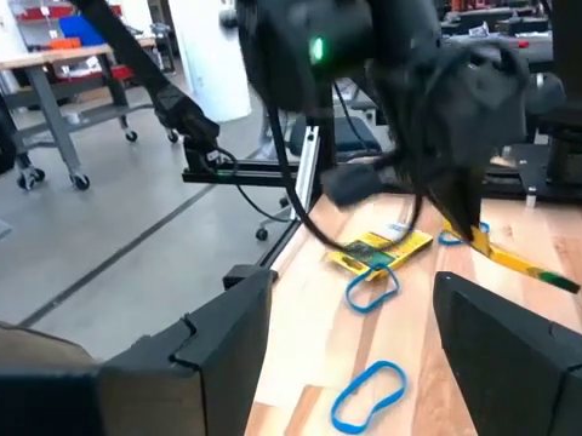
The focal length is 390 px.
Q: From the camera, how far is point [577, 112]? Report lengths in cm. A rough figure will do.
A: 46 cm.
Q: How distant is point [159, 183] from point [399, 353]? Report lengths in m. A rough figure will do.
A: 3.00 m.
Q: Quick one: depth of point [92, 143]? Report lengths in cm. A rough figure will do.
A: 433 cm.
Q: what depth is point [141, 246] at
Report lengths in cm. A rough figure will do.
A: 226 cm.
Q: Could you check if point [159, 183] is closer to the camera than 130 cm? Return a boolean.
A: False
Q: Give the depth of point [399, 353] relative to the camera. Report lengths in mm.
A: 336 mm.
